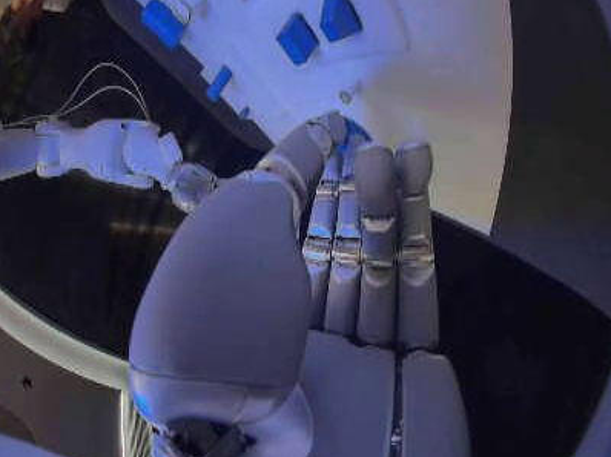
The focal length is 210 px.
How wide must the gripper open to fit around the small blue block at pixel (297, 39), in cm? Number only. 2.0
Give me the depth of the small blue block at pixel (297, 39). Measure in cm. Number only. 10.5
